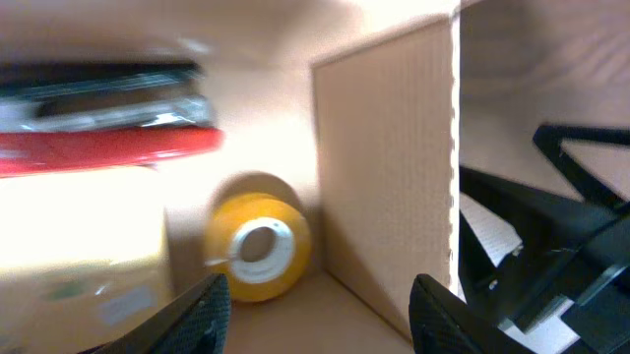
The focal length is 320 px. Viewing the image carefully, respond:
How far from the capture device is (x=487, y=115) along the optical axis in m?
0.26

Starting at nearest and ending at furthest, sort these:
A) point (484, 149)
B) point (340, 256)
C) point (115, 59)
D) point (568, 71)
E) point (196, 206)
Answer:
point (115, 59)
point (196, 206)
point (340, 256)
point (484, 149)
point (568, 71)

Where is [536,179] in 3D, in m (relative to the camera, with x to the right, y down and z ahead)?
(0.214, 0.002, 0.309)

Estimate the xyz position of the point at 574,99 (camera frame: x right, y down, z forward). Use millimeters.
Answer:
(258, -78, 318)

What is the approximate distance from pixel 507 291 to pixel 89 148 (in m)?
0.16

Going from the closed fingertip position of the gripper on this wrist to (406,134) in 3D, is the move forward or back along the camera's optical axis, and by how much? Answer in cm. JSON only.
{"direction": "forward", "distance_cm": 3.2}

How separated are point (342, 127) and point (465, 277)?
0.09 metres

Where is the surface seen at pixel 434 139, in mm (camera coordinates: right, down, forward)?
(43, -14, 116)

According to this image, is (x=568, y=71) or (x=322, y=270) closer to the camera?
(x=322, y=270)

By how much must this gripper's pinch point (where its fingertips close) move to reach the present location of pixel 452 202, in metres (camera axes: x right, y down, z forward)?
(0.050, -0.025, 0.021)

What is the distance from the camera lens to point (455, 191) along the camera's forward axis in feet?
0.38

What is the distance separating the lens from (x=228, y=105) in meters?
0.17

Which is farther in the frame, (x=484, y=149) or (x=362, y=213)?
(x=484, y=149)

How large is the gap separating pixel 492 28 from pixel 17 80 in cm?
29.3

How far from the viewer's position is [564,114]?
0.31 meters

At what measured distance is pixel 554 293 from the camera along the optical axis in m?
0.10

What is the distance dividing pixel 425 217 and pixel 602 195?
127 mm

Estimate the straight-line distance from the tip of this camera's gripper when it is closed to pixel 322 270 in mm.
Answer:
116

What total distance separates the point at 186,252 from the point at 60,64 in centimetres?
10.1

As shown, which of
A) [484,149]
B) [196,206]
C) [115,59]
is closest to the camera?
[115,59]

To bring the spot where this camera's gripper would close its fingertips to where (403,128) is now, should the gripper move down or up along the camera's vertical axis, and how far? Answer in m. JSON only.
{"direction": "up", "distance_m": 0.053}

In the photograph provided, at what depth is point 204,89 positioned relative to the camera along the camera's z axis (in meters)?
0.16

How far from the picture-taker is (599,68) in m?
0.33

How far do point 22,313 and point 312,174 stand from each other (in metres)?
0.15

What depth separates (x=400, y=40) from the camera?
12.1 cm

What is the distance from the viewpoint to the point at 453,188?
115mm

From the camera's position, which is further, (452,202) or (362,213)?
(362,213)
